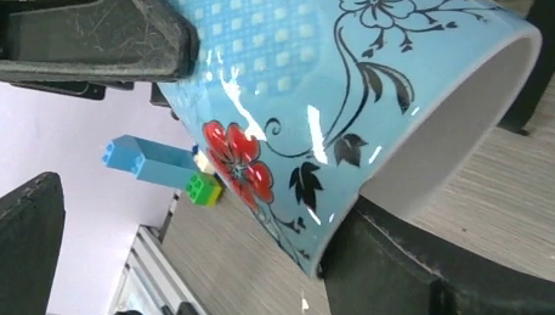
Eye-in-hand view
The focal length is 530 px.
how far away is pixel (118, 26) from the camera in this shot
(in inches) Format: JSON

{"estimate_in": 5.4}

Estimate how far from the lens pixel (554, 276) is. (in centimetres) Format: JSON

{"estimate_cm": 37.6}

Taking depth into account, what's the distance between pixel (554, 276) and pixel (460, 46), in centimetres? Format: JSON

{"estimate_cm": 31.8}

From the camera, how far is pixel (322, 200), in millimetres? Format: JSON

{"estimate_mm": 115}

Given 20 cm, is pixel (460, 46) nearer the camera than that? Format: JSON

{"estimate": true}

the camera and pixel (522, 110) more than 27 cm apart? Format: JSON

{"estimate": true}

